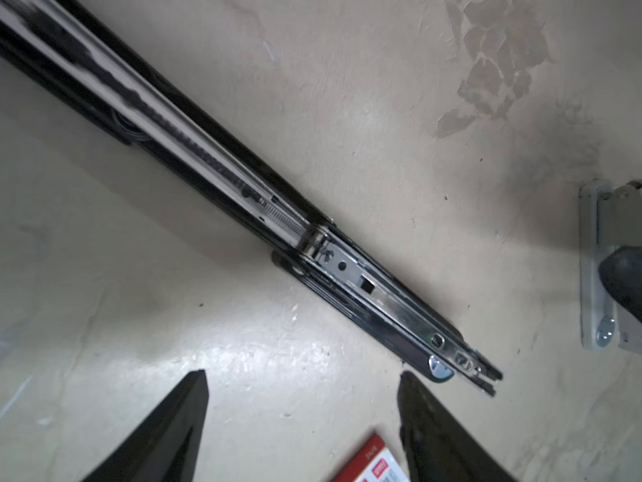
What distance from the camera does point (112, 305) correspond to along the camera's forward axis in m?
0.11

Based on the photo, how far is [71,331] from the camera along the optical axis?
10.1 centimetres

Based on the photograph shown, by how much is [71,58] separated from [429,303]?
20.6 cm

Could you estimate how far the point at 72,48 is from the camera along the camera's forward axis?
75 millimetres

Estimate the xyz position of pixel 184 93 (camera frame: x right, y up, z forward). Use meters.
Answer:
(-0.057, 0.058, 0.107)

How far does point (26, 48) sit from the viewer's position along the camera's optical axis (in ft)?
0.26

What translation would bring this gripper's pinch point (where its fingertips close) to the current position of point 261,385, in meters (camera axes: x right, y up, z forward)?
(-0.023, -0.023, 0.046)

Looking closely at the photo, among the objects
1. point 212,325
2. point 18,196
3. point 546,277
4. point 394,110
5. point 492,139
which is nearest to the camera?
point 18,196

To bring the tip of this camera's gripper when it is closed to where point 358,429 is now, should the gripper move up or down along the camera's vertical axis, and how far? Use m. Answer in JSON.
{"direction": "down", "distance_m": 0.062}

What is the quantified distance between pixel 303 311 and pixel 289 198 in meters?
0.06

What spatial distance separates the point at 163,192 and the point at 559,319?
32.4 cm

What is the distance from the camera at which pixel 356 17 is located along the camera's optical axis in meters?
0.14

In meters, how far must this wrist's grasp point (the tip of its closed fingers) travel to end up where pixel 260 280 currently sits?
0.05

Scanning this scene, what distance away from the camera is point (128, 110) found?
0.276 ft

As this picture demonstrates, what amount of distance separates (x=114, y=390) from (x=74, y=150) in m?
0.09

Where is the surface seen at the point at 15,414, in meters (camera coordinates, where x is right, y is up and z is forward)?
(-0.119, -0.063, 0.097)

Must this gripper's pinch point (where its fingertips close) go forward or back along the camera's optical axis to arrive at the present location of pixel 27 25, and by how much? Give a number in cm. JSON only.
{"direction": "back", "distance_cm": 2.4}

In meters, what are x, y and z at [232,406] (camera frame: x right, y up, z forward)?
(-0.046, -0.078, 0.136)

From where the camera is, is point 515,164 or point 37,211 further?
point 515,164

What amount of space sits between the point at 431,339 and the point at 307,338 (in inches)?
2.59

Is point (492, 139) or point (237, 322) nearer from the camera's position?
point (237, 322)

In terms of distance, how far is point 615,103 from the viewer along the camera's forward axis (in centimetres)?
24.9

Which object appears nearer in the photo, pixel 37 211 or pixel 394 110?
pixel 37 211

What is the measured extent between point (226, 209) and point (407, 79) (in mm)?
122

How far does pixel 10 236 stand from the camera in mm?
89

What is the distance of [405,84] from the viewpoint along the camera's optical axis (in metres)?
0.15

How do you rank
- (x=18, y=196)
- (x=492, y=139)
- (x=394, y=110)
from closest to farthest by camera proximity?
(x=18, y=196) → (x=394, y=110) → (x=492, y=139)
